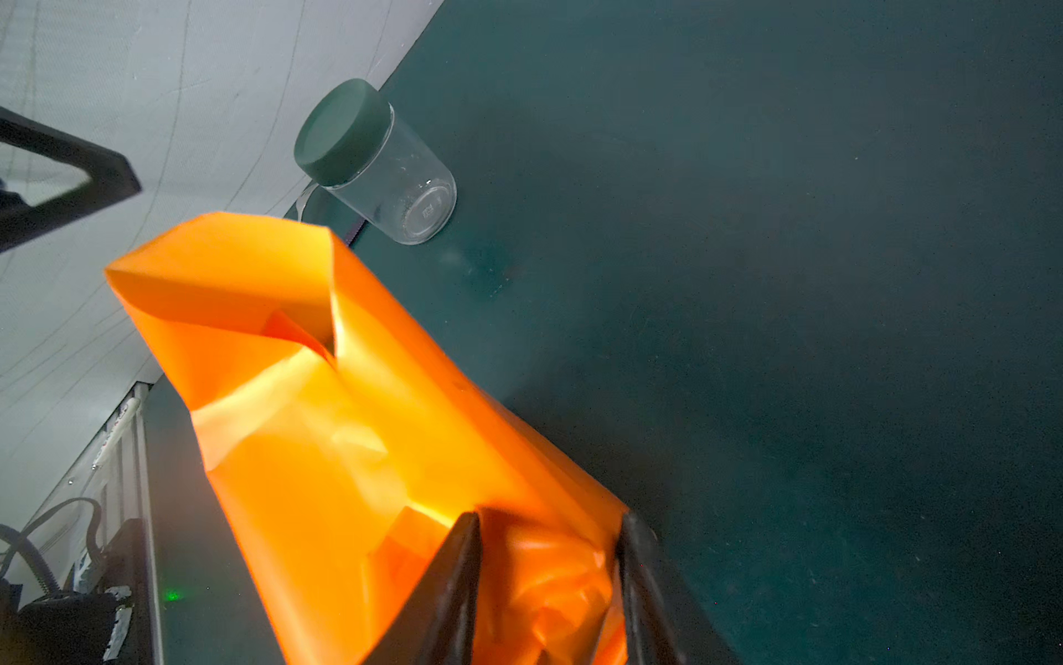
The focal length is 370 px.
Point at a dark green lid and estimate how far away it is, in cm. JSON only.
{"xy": [342, 133], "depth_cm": 27.6}
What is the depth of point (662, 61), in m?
0.32
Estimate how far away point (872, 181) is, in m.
0.21
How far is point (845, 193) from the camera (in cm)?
21.9
